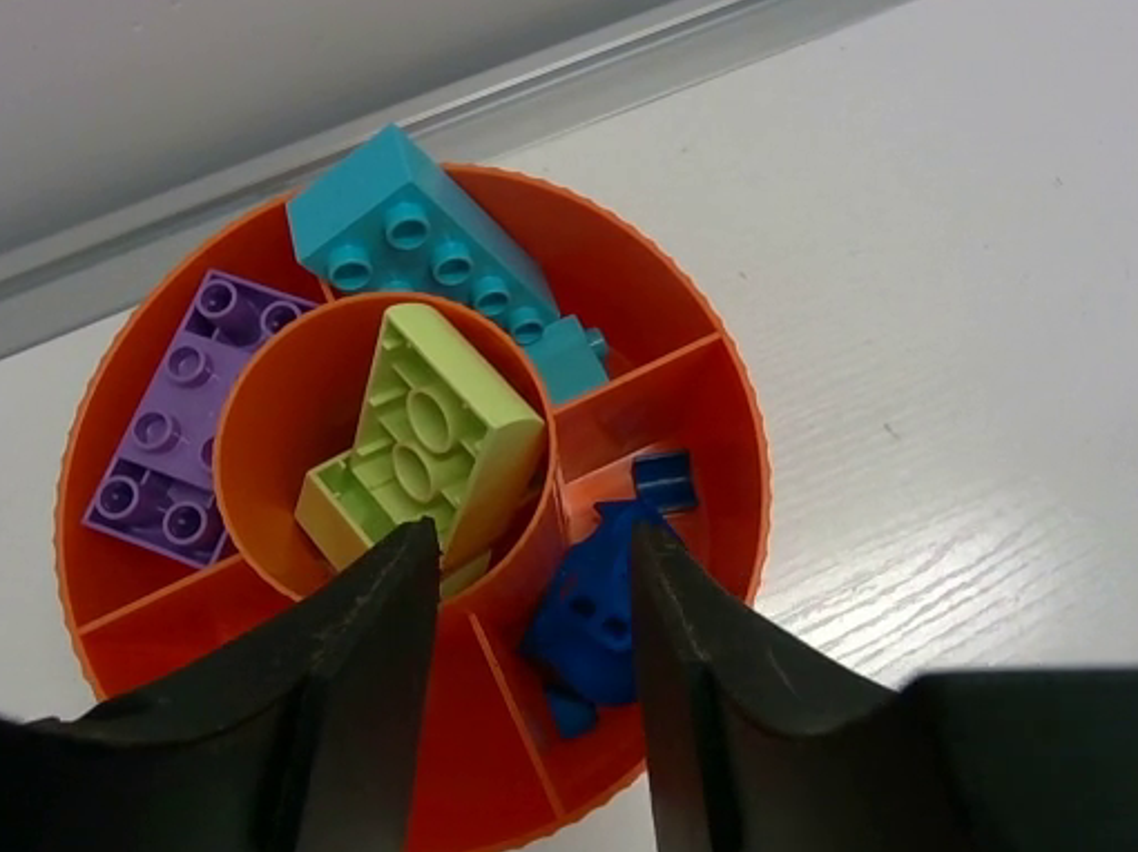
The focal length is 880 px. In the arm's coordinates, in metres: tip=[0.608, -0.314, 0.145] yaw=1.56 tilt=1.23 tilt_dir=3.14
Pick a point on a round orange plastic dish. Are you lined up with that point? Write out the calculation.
Round orange plastic dish: at (503, 781)
Where the gripper would land if it went straight down: (534, 569)
Gap right in the picture: about -0.007 m
Gap up in the picture: about -0.039 m
Picture right, in the arm's axes = (cos(yaw), sin(yaw)) = (cos(1.56), sin(1.56)) = (0.011, 1.000)
Picture up, in the arm's axes = (-sin(yaw), cos(yaw)) = (-1.000, 0.011)
Move = gap right * picture right + gap up * picture up = -0.007 * (0.011, 1.000) + (-0.039) * (-1.000, 0.011) = (0.039, -0.007) m
New position = tip + move = (0.608, -0.314) + (0.039, -0.007) = (0.647, -0.321) m
Length of the move = sqrt(0.039^2 + (-0.007)^2) = 0.040 m
Lined up (within 0.02 m)? 0.040 >= 0.02, so no
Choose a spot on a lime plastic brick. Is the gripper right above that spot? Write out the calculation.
Lime plastic brick: at (449, 444)
Where the gripper would land if it went straight down: (534, 569)
Gap right in the picture: about -0.014 m
Gap up in the picture: about 0.019 m
Picture right, in the arm's axes = (cos(yaw), sin(yaw)) = (cos(1.56), sin(1.56)) = (0.011, 1.000)
Picture up, in the arm's axes = (-sin(yaw), cos(yaw)) = (-1.000, 0.011)
Move = gap right * picture right + gap up * picture up = -0.014 * (0.011, 1.000) + 0.019 * (-1.000, 0.011) = (-0.019, -0.014) m
New position = tip + move = (0.608, -0.314) + (-0.019, -0.014) = (0.589, -0.328) m
Length of the move = sqrt((-0.019)^2 + (-0.014)^2) = 0.024 m
Lined up (within 0.02 m)? 0.024 >= 0.02, so no
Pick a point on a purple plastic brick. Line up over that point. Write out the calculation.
Purple plastic brick: at (155, 502)
Where the gripper would land if it went straight down: (534, 569)
Gap right in the picture: about -0.082 m
Gap up in the picture: about 0.017 m
Picture right, in the arm's axes = (cos(yaw), sin(yaw)) = (cos(1.56), sin(1.56)) = (0.011, 1.000)
Picture up, in the arm's axes = (-sin(yaw), cos(yaw)) = (-1.000, 0.011)
Move = gap right * picture right + gap up * picture up = -0.082 * (0.011, 1.000) + 0.017 * (-1.000, 0.011) = (-0.018, -0.082) m
New position = tip + move = (0.608, -0.314) + (-0.018, -0.082) = (0.590, -0.396) m
Length of the move = sqrt((-0.018)^2 + (-0.082)^2) = 0.084 m
Lined up before the move (within 0.02 m)? 0.084 >= 0.02, so no
